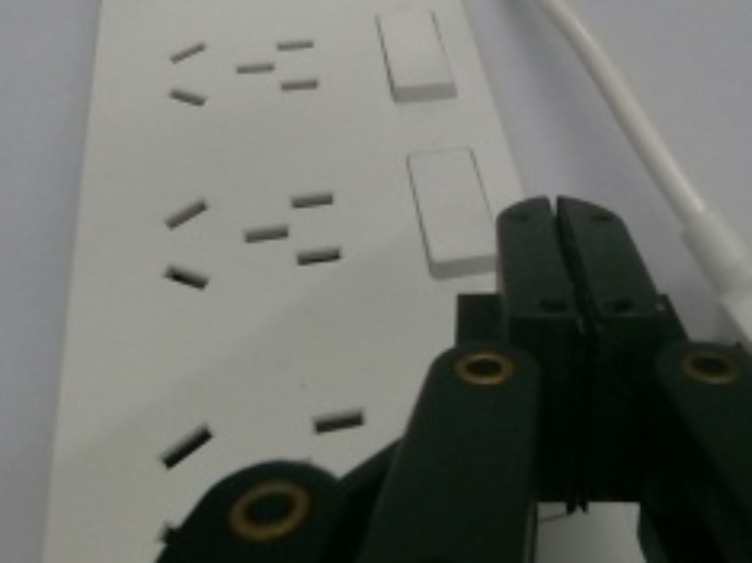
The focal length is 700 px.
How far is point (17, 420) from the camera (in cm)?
13.0
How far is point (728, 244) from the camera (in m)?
0.138
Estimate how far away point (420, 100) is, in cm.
15.2
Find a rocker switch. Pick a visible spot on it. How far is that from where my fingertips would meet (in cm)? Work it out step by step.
Where the fingertips would meet: pixel (539, 263), depth ≈ 11.4 cm
Rocker switch: pixel (449, 209), depth ≈ 13.6 cm
Forward = object depth − fingertip depth = 13.6 − 11.4 = 2.2 cm
Right of the fingertips ≈ -1.6 cm
Down from the fingertips ≈ -0.9 cm
Total distance = √(forward² + right² + down²) = √(2.2² + (-1.6)² + (-0.9)²) = 2.9 cm
